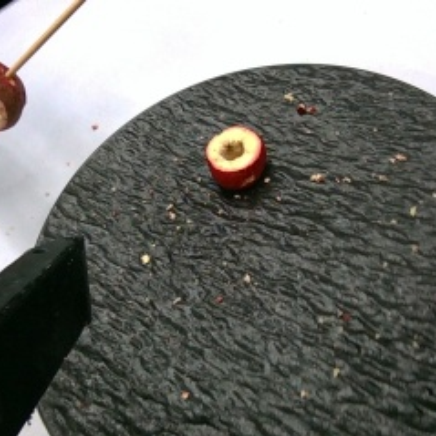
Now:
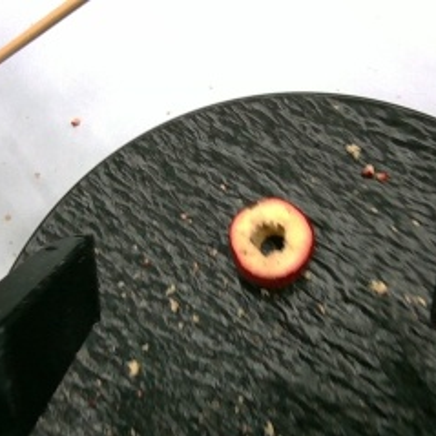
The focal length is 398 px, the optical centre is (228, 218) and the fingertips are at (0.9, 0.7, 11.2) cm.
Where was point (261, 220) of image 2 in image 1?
[226, 140]
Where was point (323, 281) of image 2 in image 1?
[278, 182]
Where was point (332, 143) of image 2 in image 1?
[274, 96]
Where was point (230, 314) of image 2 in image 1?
[212, 215]
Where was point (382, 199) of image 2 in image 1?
[313, 124]
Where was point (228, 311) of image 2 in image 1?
[211, 212]
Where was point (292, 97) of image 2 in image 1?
[244, 72]
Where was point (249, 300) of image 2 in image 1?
[225, 203]
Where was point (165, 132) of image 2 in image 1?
[157, 108]
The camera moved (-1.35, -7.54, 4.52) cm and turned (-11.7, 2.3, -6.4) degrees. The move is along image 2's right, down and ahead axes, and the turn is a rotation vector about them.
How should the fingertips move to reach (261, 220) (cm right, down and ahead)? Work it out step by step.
Match in image 1: (226, 140)
Lens distortion: small
Without the rotation = (226, 140) rotated by (11.7, -2.3, 6.4) degrees = (223, 50)
Parallax in y = 50 − 220 = -170 px
Pixels from centre = 50 − 218 = -168 px
Depth = (focal length × move down − pixels from centre × move ahead) ÷ parallax = (398 × (-7.54) − (-168) × 4.52) ÷ (-170) = (-3000.92 − (-759.36)) ÷ (-170) = -2241.56 ÷ (-170) = 13.2 cm
Right of the camera = (x − centre x) × depth ÷ focal length = (261 − 228) × 13.2 ÷ 398 = 1.1 cm
Down from the camera = (y − centre y) × depth ÷ focal length = (220 − 218) × 13.2 ÷ 398 = 0.1 cm
Offset = (right, down, depth) − fingertips = (1.1, 0.1, 13.2) − (0.9, 0.7, 11.2) = (0.2, -0.6, 2.0) cm
If I closed now, would that point be between the fingertips? no
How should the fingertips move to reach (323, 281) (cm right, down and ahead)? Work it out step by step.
Match in image 1: (278, 182)
Lens distortion: small
Without the rotation = (278, 182) rotated by (11.7, -2.3, 6.4) degrees = (272, 103)
Parallax in y = 103 − 281 = -178 px
Pixels from centre = 103 − 218 = -115 px
Depth = (focal length × move down − pixels from centre × move ahead) ÷ parallax = (398 × (-7.54) − (-115) × 4.52) ÷ (-178) = (-3000.92 − (-519.8)) ÷ (-178) = -2481.12 ÷ (-178) = 13.9 cm
Right of the camera = (x − centre x) × depth ÷ focal length = (323 − 228) × 13.9 ÷ 398 = 3.3 cm
Down from the camera = (y − centre y) × depth ÷ focal length = (281 − 218) × 13.9 ÷ 398 = 2.2 cm
Offset = (right, down, depth) − fingertips = (3.3, 2.2, 13.9) − (0.9, 0.7, 11.2) = (2.4, 1.5, 2.7) cm
If I closed now, would that point be between the fingertips? no
